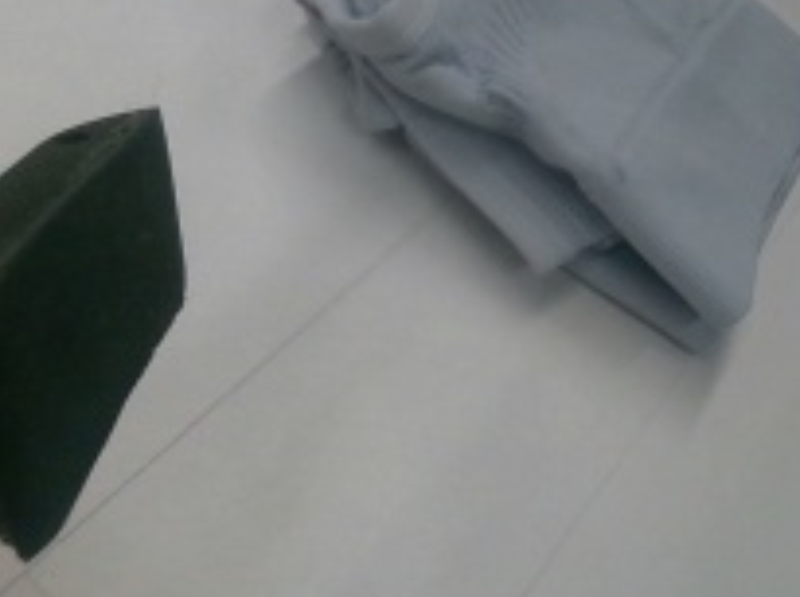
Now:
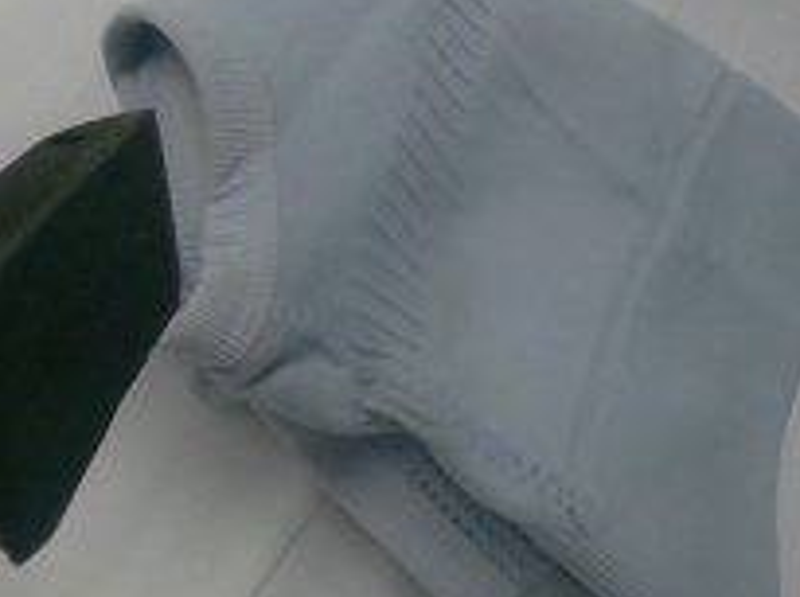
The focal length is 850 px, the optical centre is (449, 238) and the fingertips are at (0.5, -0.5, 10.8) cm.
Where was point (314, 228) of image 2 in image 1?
out of view
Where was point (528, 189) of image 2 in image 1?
[594, 22]
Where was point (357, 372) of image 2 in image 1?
[479, 80]
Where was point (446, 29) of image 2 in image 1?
out of view
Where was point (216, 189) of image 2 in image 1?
out of view
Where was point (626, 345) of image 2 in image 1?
[656, 119]
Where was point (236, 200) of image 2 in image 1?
out of view
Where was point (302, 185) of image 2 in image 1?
out of view
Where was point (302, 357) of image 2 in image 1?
[447, 62]
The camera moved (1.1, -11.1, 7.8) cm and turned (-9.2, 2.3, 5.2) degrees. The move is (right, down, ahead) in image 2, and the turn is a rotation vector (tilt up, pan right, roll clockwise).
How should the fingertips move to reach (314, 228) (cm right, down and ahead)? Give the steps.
Match in image 1: out of view, so can't triangulate
Estimated depth ≈ 16.1 cm
Right of the camera = (x − centre x) × depth ÷ focal length = (314 − 449) × 16.1 ÷ 850 = -2.6 cm
Down from the camera = (y − centre y) × depth ÷ focal length = (228 − 238) × 16.1 ÷ 850 = -0.2 cm
Offset = (right, down, depth) − fingertips = (-2.6, -0.2, 16.1) − (0.5, -0.5, 10.8) = (-3.1, 0.3, 5.3) cm
Between the fingers? no
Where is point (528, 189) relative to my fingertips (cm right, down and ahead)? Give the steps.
Match in image 1: (594, 22)
Lens distortion: small
With the camera's turn undone = (594, 22) rotated by (9.2, -2.3, -5.2) degrees = (539, -141)
Shift in y = -141 − 189 = -330 px
Pixels from centre = -141 − 238 = -379 px
Depth = (focal length × move down − pixels from centre × move ahead) ÷ shift = (850 × (-11.1) − (-379) × 7.8) ÷ (-330) = (-9435 − (-2956.2)) ÷ (-330) = -6478.8 ÷ (-330) = 19.6 cm
Right of the camera = (x − centre x) × depth ÷ focal length = (528 − 449) × 19.6 ÷ 850 = 1.8 cm
Down from the camera = (y − centre y) × depth ÷ focal length = (189 − 238) × 19.6 ÷ 850 = -1.1 cm
Offset = (right, down, depth) − fingertips = (1.8, -1.1, 19.6) − (0.5, -0.5, 10.8) = (1.3, -0.6, 8.8) cm
Between the fingers? no
